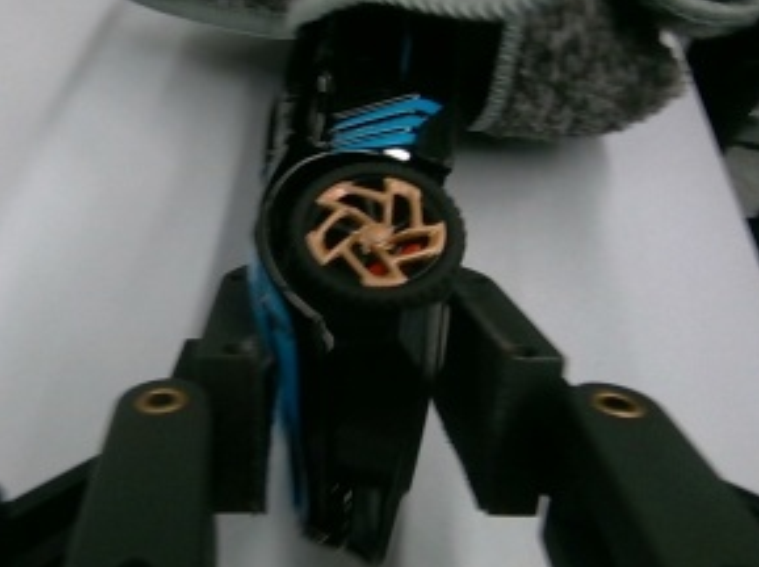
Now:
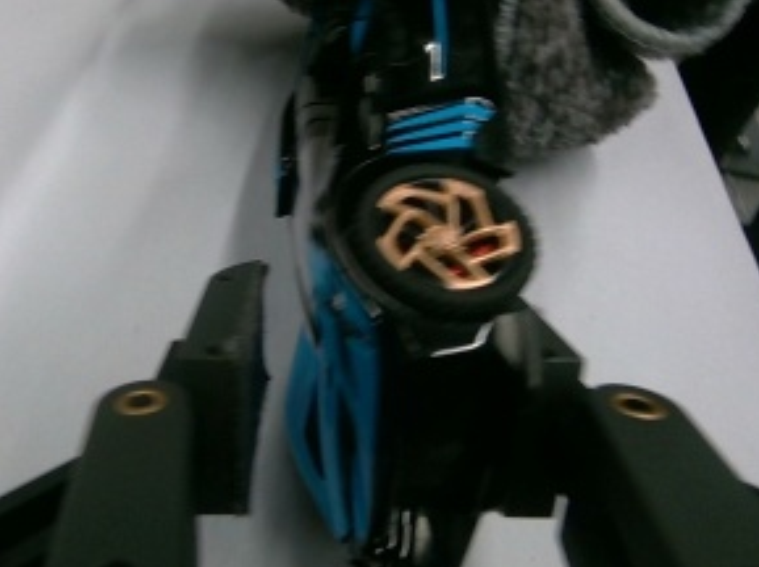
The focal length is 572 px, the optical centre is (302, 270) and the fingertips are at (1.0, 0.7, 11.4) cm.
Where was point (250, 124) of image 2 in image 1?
[236, 129]
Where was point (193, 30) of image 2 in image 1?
[179, 35]
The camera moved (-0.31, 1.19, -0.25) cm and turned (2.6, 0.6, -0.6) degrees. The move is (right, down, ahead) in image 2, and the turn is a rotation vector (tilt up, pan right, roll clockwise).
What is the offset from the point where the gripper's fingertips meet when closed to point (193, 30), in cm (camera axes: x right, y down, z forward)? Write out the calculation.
Match in image 1: (179, 35)
Lens distortion: small
With the camera's turn undone = (179, 35) rotated by (-2.6, -0.6, 0.6) degrees = (177, 63)
Parallax in y = 63 - 30 = 33 px
Pixels from centre = 63 - 270 = -207 px
Depth = (focal length × move down - pixels from centre × move ahead) / parallax = (572 × 1.19 - (-207) × (-0.25)) / 33 = (680.68 - 51.75) / 33 = 628.93 / 33 = 19.1 cm
Right of the camera = (x - centre x) × depth / focal length = (193 - 302) × 19.1 / 572 = -3.6 cm
Down from the camera = (y - centre y) × depth / focal length = (30 - 270) × 19.1 / 572 = -8.0 cm
From the fingertips = (right, down, depth) - fingertips = (-3.6, -8.0, 19.1) - (1.0, 0.7, 11.4) = (-4.6, -8.7, 7.7) cm
Between the fingers? no
